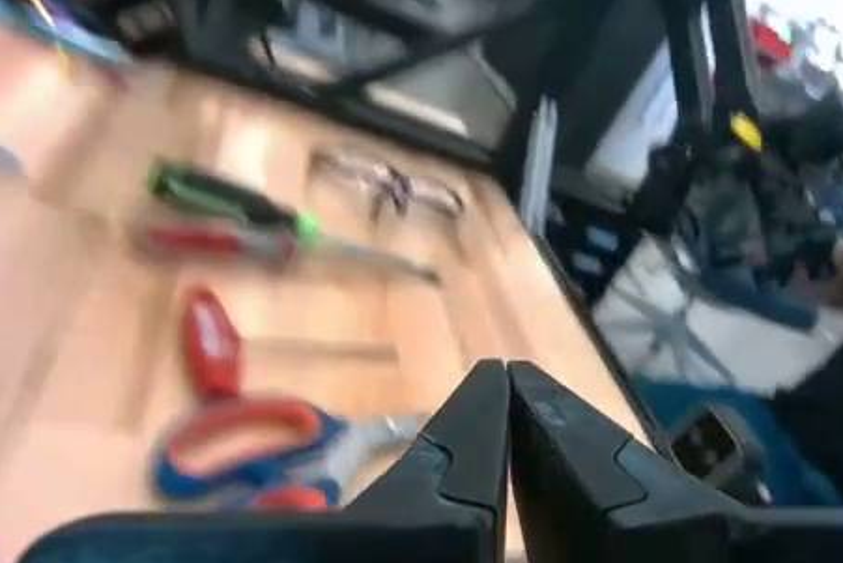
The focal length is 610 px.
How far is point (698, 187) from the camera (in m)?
0.79
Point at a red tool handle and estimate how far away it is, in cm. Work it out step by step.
Position in the image: (212, 345)
Edge pixels: (184, 345), (240, 345)
Apparent size = 240 - 184 = 56 px
Physical size ~ 2.6 cm
Depth = focal length * physical size / apparent size = 610 * 2.6 / 56 = 28.3 cm
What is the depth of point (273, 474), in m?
0.26
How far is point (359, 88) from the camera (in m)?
0.65
